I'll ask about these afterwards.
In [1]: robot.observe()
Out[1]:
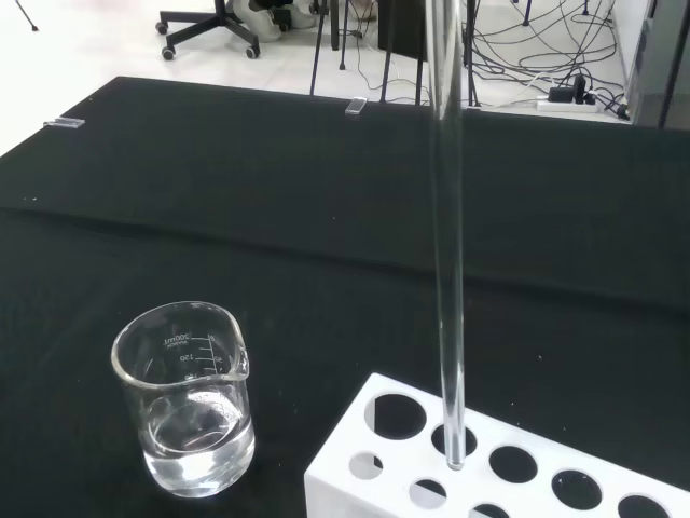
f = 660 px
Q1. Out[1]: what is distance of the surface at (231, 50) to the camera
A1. About 121.4in

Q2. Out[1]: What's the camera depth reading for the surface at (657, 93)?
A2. About 86.3in

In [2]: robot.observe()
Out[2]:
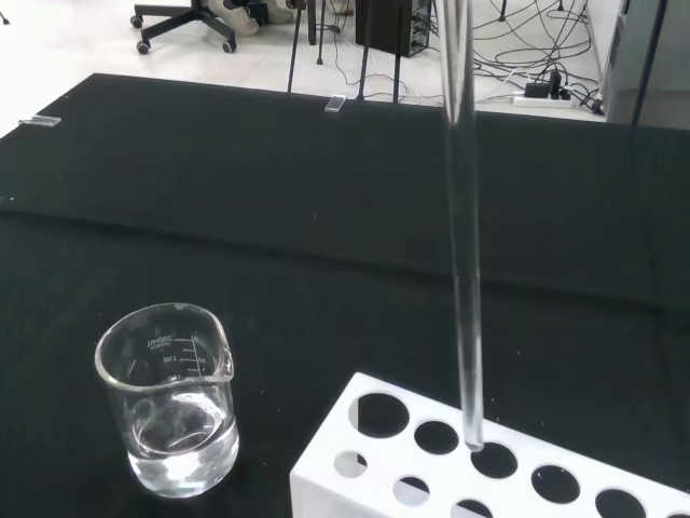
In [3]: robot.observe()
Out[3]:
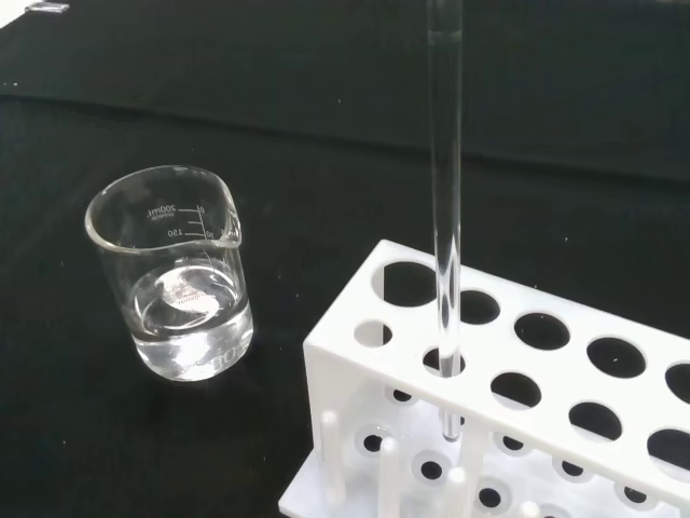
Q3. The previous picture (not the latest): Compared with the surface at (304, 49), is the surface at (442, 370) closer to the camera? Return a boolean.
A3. True

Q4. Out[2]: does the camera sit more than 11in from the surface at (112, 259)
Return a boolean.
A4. True

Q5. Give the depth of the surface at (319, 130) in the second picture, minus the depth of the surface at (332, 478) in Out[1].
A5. 19.0in

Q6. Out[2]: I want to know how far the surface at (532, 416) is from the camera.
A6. About 17.5in

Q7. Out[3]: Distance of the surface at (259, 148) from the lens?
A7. About 20.7in

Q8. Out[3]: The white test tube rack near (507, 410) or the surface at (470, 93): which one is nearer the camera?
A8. The white test tube rack near (507, 410)

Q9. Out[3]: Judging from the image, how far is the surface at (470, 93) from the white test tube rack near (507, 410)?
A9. About 15.8in

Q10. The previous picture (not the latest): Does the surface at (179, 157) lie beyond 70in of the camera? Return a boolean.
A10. False

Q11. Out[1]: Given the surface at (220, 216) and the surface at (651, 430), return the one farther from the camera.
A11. The surface at (220, 216)

